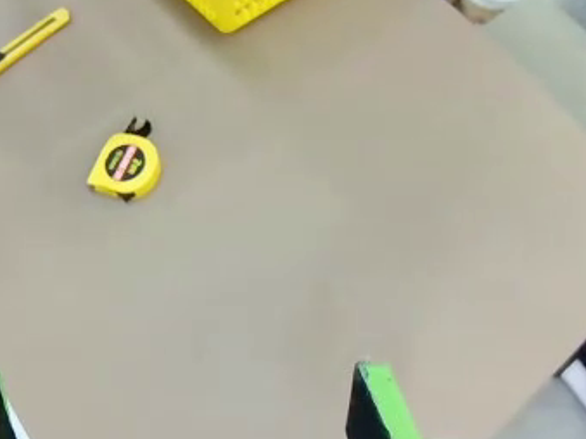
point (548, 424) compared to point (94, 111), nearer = point (94, 111)
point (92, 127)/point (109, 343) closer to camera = point (109, 343)
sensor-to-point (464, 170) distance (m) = 0.560
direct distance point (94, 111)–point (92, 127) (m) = 0.020
